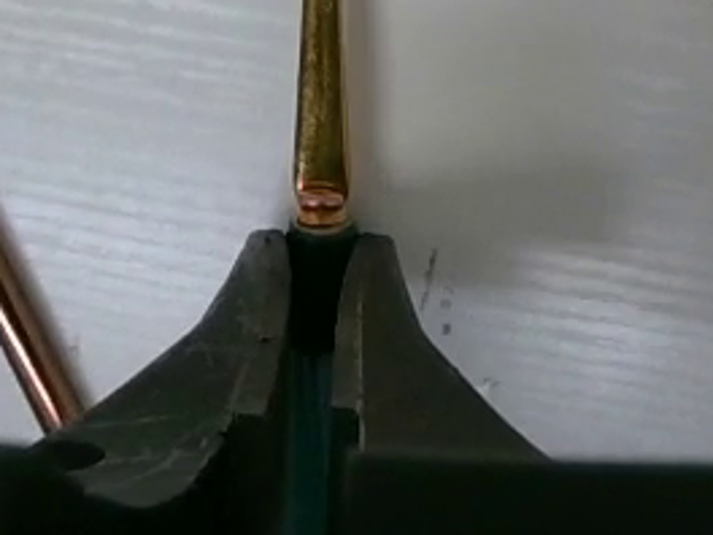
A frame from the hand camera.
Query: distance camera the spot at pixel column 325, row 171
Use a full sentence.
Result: The spot at pixel column 325, row 171 lies at roughly 144mm from the camera.
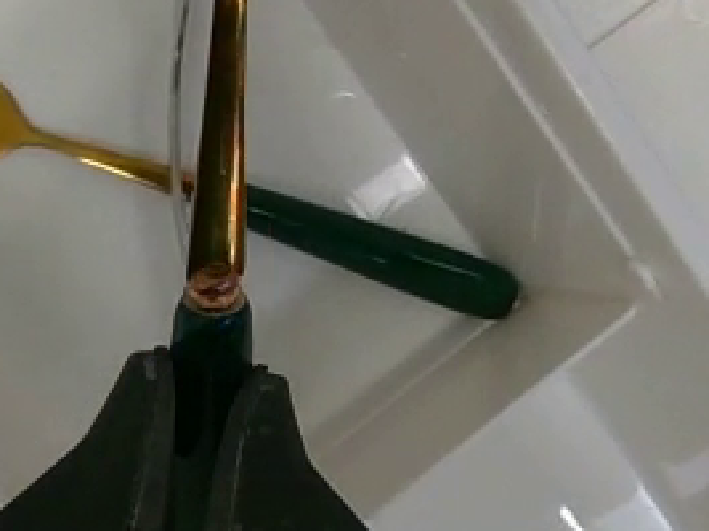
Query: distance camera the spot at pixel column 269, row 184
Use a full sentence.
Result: The spot at pixel column 269, row 184 lies at roughly 272mm from the camera.
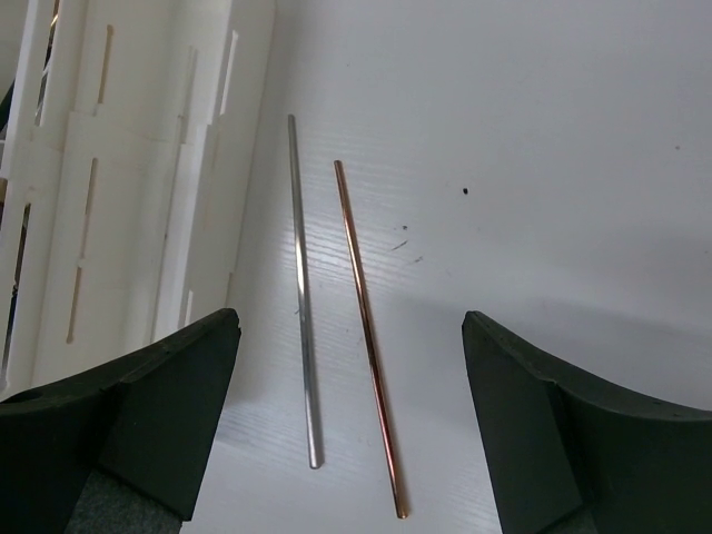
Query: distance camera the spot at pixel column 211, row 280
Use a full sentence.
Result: The spot at pixel column 211, row 280 lies at roughly 276mm from the camera.
